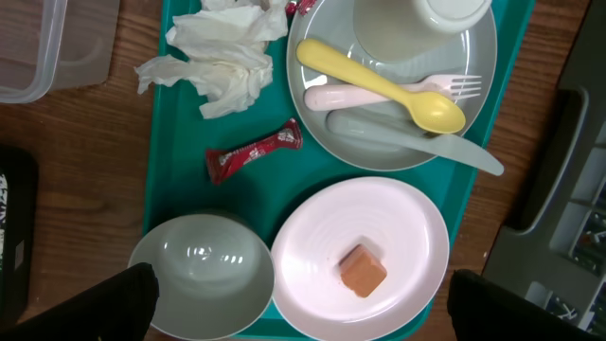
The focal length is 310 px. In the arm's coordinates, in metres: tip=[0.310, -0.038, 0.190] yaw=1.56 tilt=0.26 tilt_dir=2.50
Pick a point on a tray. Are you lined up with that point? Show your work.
Tray: at (272, 185)
Where the gripper would land: (268, 156)
Error right in the picture ≈ 0.003 m
Error up in the picture ≈ -0.027 m
Picture right, in the arm's axes = (cos(yaw), sin(yaw)) = (cos(1.56), sin(1.56)) = (0.011, 1.000)
Picture up, in the arm's axes = (-sin(yaw), cos(yaw)) = (-1.000, 0.011)
Move = error right × picture right + error up × picture up = 0.003 × (0.011, 1.000) + (-0.027) × (-1.000, 0.011) = (0.027, 0.003) m
New position = tip + move = (0.310, -0.038) + (0.027, 0.003) = (0.337, -0.035) m
Distance to move = √(0.027² + 0.003²) = 0.027 m
Lined up (within 0.02 m)? 0.027 ≥ 0.02, so no
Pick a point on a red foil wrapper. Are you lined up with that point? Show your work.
Red foil wrapper: at (223, 161)
Where the gripper would land: (268, 156)
Error right in the picture ≈ -0.038 m
Error up in the picture ≈ 0.002 m
Picture right, in the arm's axes = (cos(yaw), sin(yaw)) = (cos(1.56), sin(1.56)) = (0.011, 1.000)
Picture up, in the arm's axes = (-sin(yaw), cos(yaw)) = (-1.000, 0.011)
Move = error right × picture right + error up × picture up = -0.038 × (0.011, 1.000) + 0.002 × (-1.000, 0.011) = (-0.002, -0.038) m
New position = tip + move = (0.310, -0.038) + (-0.002, -0.038) = (0.308, -0.076) m
Distance to move = √((-0.002)² + (-0.038)²) = 0.038 m
Lined up (within 0.02 m)? 0.038 ≥ 0.02, so no
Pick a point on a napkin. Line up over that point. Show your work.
Napkin: at (222, 36)
Where the gripper would land: (268, 156)
Error right in the picture ≈ -0.033 m
Error up in the picture ≈ 0.094 m
Picture right, in the arm's axes = (cos(yaw), sin(yaw)) = (cos(1.56), sin(1.56)) = (0.011, 1.000)
Picture up, in the arm's axes = (-sin(yaw), cos(yaw)) = (-1.000, 0.011)
Move = error right × picture right + error up × picture up = -0.033 × (0.011, 1.000) + 0.094 × (-1.000, 0.011) = (-0.094, -0.032) m
New position = tip + move = (0.310, -0.038) + (-0.094, -0.032) = (0.216, -0.070) m
Distance to move = √((-0.094)² + (-0.032)²) = 0.099 m
Lined up before moving (within 0.02 m)? 0.099 ≥ 0.02, so no
